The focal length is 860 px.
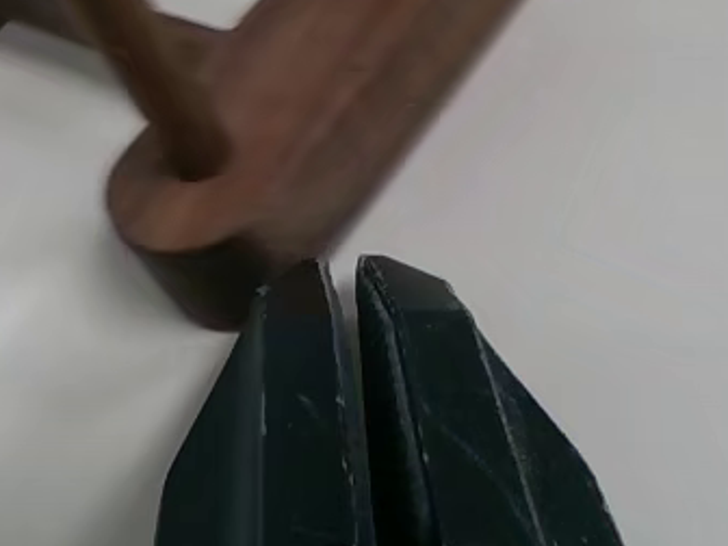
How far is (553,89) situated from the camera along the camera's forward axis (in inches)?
4.75

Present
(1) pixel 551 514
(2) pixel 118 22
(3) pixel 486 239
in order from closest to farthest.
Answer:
(1) pixel 551 514, (2) pixel 118 22, (3) pixel 486 239

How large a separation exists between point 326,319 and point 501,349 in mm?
29

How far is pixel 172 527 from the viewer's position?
63 millimetres

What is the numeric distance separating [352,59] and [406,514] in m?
0.063

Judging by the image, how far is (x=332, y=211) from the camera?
11.0 cm

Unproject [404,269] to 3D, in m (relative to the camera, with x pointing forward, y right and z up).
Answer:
(0.094, 0.004, 0.000)

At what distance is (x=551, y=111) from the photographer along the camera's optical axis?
119 millimetres

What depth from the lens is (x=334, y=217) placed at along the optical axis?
0.111 metres

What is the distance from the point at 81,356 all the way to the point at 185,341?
1.5 centimetres

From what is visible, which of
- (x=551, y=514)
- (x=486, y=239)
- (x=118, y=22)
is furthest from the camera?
(x=486, y=239)

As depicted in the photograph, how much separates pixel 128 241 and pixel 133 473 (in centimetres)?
2.8

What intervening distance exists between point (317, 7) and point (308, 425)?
2.71 inches

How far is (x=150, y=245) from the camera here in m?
0.100

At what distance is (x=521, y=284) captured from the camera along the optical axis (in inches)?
4.16

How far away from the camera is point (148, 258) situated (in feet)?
0.338

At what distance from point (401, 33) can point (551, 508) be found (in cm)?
6.7

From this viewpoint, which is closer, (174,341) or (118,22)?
(118,22)

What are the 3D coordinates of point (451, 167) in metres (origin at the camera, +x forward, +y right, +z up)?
(0.117, 0.012, 0.014)

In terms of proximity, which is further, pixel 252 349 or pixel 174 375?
pixel 174 375

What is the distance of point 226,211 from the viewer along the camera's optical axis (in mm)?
100

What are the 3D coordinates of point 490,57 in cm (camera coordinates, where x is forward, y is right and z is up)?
(12.7, 1.8, 3.2)
